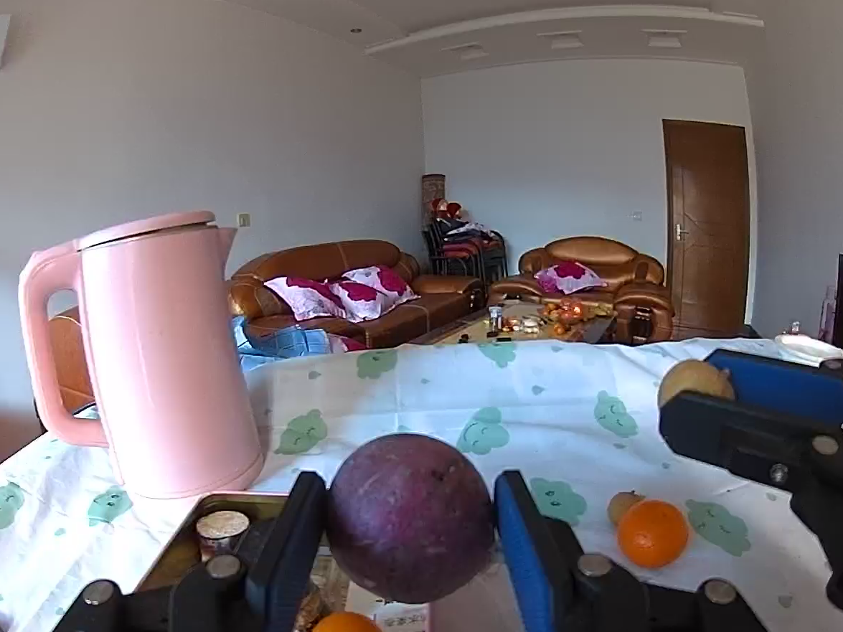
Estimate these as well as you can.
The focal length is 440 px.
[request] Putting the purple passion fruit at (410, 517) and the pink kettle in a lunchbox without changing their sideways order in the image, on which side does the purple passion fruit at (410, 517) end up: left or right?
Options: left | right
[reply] right
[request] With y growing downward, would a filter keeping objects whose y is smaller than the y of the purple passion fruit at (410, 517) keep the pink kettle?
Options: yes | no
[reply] yes
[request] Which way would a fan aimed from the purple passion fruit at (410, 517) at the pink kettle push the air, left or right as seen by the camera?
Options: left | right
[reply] left
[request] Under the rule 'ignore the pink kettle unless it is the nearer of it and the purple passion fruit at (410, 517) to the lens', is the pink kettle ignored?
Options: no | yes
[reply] yes
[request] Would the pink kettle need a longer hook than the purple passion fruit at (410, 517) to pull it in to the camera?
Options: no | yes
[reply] yes
